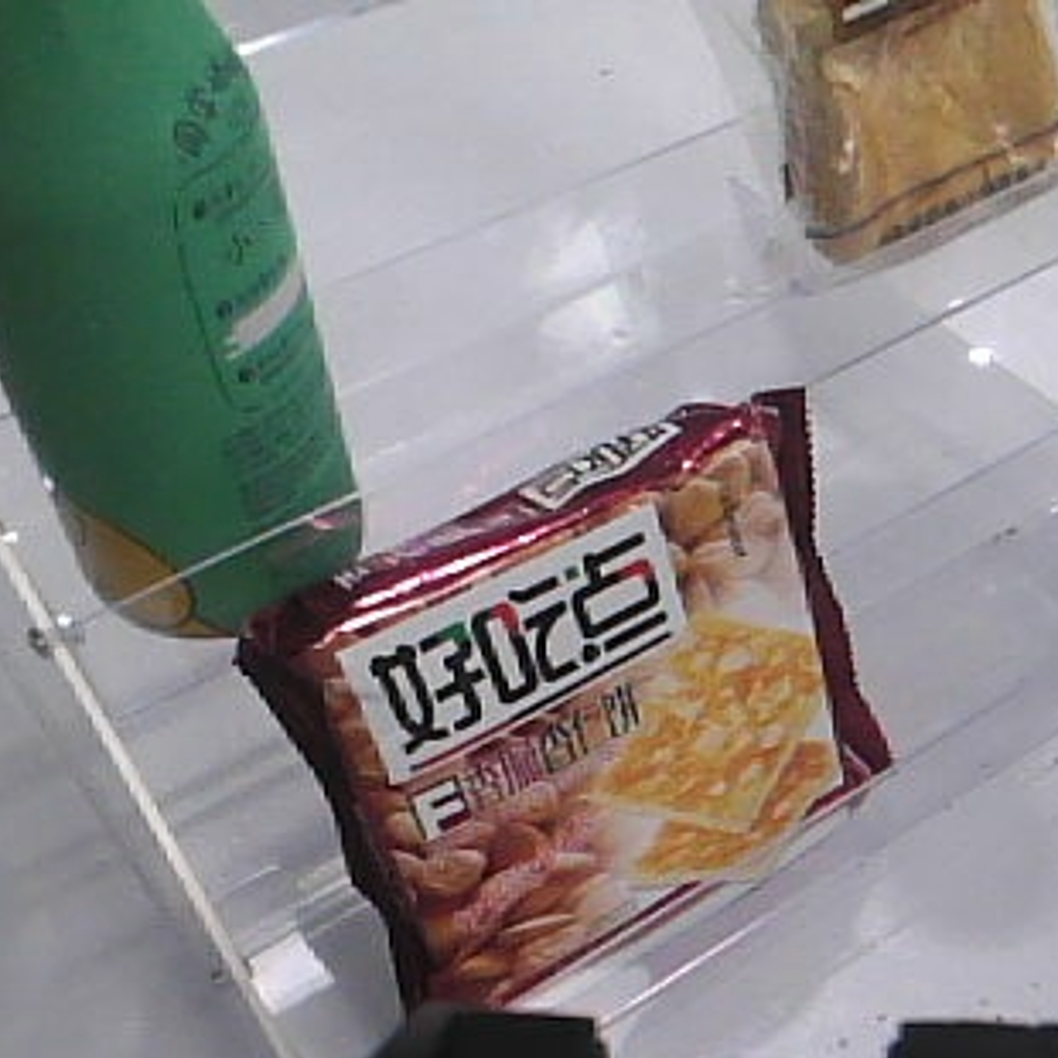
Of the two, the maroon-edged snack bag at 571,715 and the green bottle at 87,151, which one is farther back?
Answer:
The maroon-edged snack bag
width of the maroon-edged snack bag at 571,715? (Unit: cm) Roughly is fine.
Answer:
Approximately 14 centimeters
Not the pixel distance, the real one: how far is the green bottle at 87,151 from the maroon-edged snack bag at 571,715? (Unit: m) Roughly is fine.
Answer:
Approximately 0.15 meters
